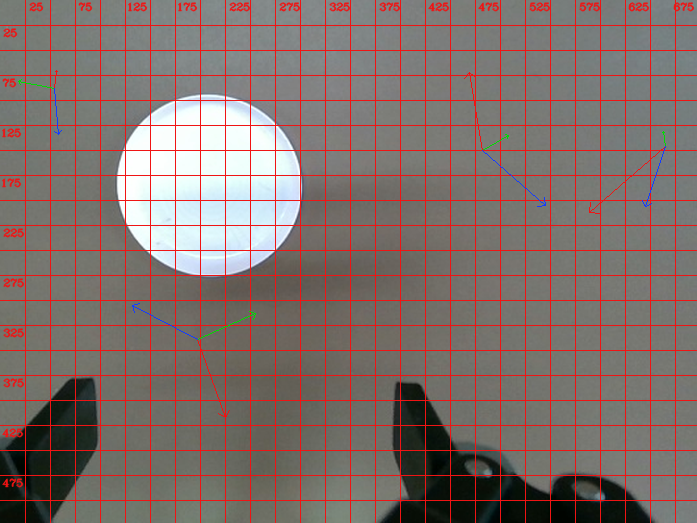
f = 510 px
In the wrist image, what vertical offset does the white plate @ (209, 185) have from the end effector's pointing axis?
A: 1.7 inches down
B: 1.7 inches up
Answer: B
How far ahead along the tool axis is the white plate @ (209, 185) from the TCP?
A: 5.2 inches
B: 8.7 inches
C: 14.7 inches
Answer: C
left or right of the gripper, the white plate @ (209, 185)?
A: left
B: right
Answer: A
